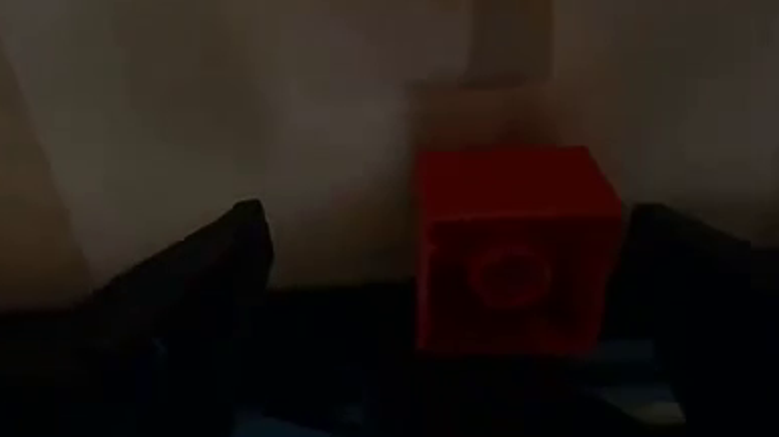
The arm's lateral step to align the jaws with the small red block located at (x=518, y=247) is 0.9 cm to the right.
